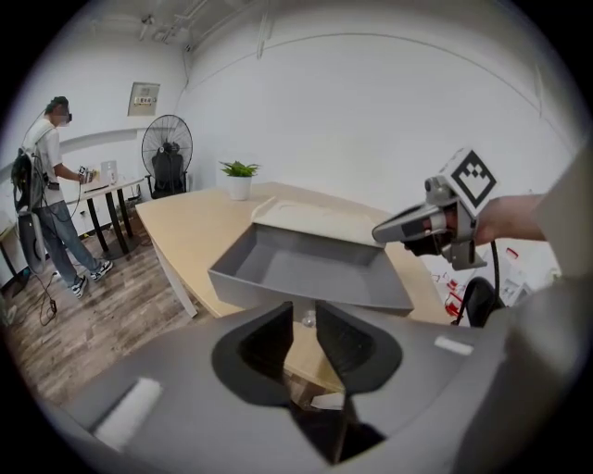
[request] what depth is pixel (262, 246) at
In cm, please.
[reply] 26.8 centimeters
[request] What is the distance between the camera and the drawer at (306, 269) (cm)?
[reply] 23.7 centimeters
[request] I need to know which is nearer the camera, pixel (238, 309) or pixel (286, 236).
[reply] pixel (238, 309)
[request] Depth of pixel (324, 256) from the viewer (cm)?
[reply] 26.0 centimeters
